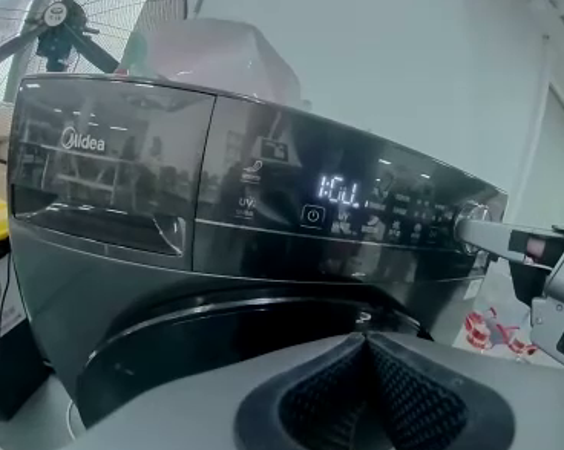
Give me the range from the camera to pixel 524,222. 1.403 metres
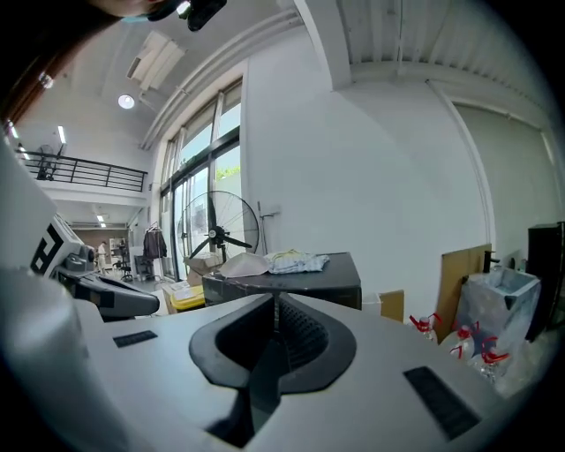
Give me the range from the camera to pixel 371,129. 0.840 metres
